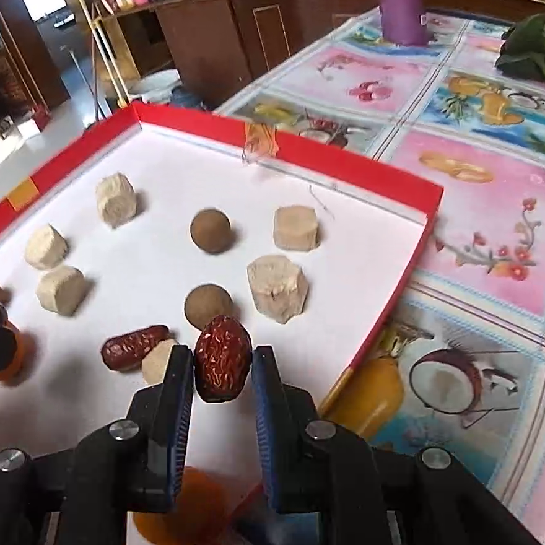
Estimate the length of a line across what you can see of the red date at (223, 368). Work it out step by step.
Physical span ≈ 2.9 cm
Opposite edges: (223, 315), (223, 401)
Span in pixels = 401 - 315 = 86 px
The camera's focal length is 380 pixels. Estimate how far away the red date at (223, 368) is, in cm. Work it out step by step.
Depth = focal length × physical span / span in pixels = 380 × 2.9 / 86 = 12.8 cm
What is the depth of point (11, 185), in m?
2.263
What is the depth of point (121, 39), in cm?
173.6
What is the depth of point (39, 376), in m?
0.175
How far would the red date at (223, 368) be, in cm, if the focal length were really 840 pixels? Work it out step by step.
Depth = focal length × physical span / span in pixels = 840 × 2.9 / 86 = 28.3 cm
